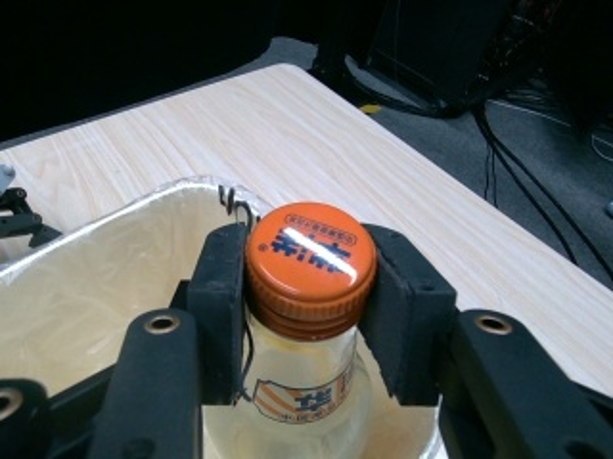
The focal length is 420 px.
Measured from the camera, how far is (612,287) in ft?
4.122

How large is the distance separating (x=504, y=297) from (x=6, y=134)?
4.053 ft

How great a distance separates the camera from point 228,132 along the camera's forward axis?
0.461 metres

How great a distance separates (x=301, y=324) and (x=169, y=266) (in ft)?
0.542

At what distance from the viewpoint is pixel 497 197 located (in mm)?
1430

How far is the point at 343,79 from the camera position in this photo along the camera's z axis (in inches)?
63.69

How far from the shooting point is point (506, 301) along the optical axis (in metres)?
0.373

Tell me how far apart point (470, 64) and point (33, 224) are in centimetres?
160.3

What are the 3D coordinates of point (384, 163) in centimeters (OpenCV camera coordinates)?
(8.4, -7.3, 46.8)

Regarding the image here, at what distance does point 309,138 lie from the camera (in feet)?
1.564

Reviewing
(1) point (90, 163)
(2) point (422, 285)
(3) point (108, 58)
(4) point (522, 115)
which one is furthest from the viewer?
(4) point (522, 115)

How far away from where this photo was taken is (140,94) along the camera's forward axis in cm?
125.6

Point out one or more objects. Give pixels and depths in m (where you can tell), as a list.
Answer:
- small clear bottle (311, 251)
- cream plastic tub (4, 278): 0.156 m

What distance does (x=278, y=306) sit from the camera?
81 mm

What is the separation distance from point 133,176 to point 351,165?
0.228 m

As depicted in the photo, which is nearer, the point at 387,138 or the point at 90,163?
the point at 90,163

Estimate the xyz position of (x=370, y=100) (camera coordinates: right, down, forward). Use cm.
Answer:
(25.0, -51.2, 167.8)

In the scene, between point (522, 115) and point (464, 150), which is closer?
point (464, 150)
